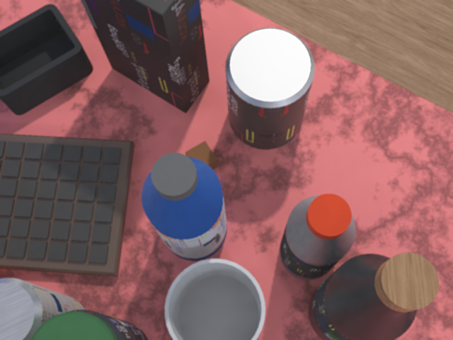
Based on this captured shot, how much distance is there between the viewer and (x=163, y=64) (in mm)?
510

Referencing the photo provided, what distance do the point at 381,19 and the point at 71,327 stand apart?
119.6 cm

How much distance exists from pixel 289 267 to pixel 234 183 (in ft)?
0.33

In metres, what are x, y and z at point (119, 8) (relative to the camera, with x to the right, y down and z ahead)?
(-0.083, -0.126, 0.460)

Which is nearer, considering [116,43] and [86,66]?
[116,43]

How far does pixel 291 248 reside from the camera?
454mm

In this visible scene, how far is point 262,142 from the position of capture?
0.56 m

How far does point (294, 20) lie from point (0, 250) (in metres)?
1.03

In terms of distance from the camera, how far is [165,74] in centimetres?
53.0

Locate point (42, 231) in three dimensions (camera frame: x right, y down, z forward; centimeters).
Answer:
(-16.9, 5.6, 54.5)

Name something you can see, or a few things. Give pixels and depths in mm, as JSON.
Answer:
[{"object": "bottle", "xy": [185, 206], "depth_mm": 411}]

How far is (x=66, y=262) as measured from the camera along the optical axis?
539 mm

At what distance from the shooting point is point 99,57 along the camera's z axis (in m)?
0.62

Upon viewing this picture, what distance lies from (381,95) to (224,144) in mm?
166

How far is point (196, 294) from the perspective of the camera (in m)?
0.54

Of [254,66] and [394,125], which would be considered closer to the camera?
[254,66]

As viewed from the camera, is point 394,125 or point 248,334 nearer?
point 248,334

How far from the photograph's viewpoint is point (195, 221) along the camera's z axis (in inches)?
16.73
